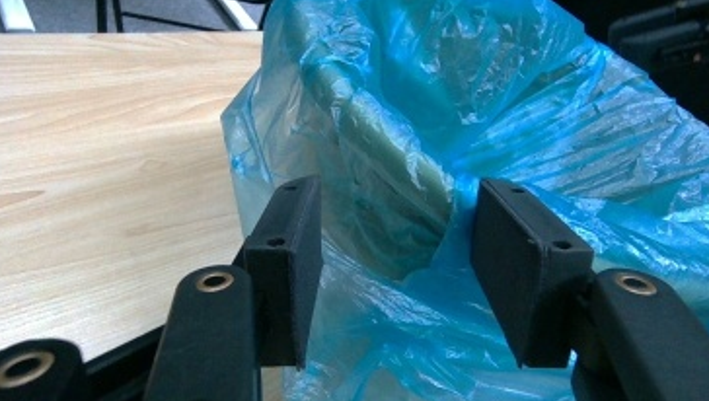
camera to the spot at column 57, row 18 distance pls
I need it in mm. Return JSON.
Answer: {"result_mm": 1396}
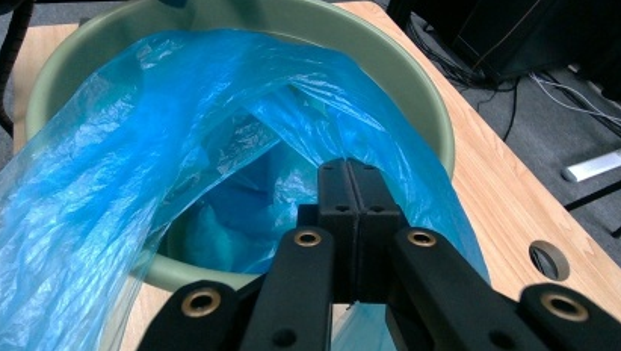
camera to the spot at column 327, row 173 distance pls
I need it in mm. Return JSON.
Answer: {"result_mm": 102}
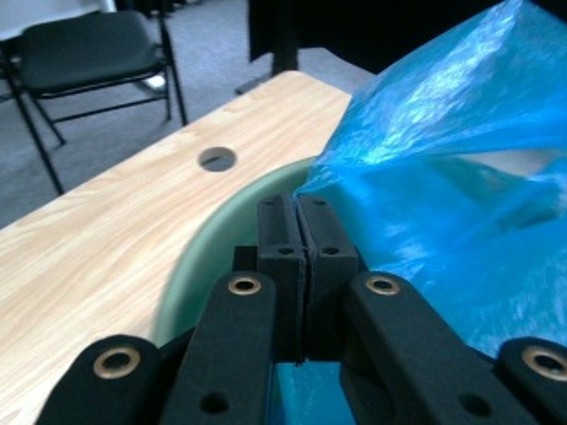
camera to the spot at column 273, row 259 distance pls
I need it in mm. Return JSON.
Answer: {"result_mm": 79}
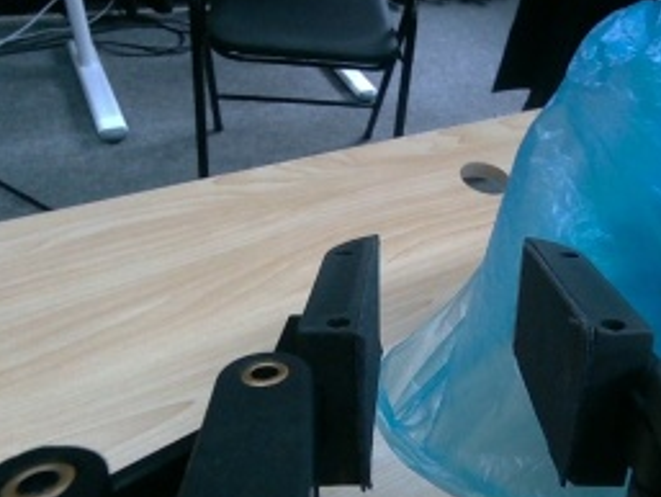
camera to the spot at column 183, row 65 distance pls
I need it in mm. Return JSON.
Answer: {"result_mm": 1854}
